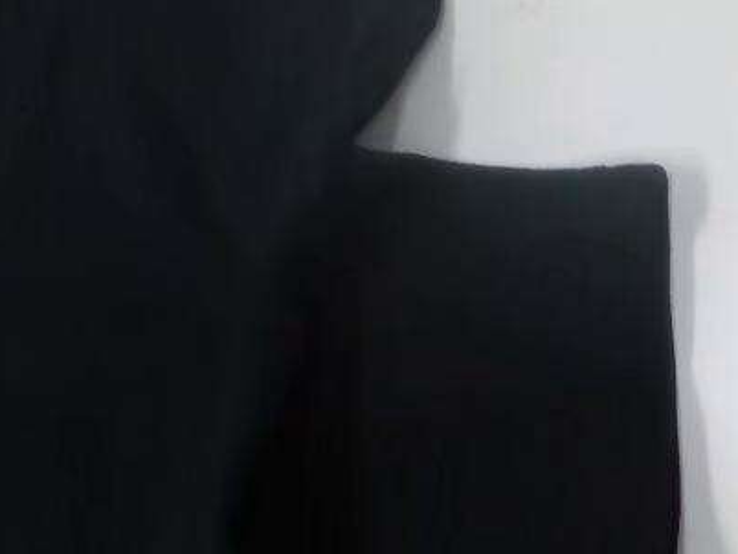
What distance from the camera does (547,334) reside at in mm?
255

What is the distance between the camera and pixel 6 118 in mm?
341

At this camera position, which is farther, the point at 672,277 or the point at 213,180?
the point at 213,180

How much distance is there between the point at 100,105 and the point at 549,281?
0.485 feet

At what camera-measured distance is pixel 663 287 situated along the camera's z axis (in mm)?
248

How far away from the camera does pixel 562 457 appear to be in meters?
0.245

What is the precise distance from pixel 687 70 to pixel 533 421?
90mm

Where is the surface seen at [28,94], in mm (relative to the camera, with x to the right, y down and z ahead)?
(-103, -55, 340)

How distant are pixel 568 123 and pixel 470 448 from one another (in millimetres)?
82

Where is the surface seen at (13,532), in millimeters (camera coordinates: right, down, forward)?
(-94, 68, 296)

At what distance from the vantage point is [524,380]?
0.833 feet

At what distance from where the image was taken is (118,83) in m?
0.327

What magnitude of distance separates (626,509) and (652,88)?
99 millimetres

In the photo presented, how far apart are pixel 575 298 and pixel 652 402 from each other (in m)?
0.030

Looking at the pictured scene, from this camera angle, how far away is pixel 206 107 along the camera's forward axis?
31.2cm

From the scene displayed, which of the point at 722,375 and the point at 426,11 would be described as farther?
the point at 426,11

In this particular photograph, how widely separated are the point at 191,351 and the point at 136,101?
0.080 metres

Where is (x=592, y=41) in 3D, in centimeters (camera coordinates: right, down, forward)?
(5.5, -5.8, 27.5)

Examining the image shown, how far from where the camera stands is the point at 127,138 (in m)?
0.320

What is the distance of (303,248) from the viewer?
28.4 centimetres
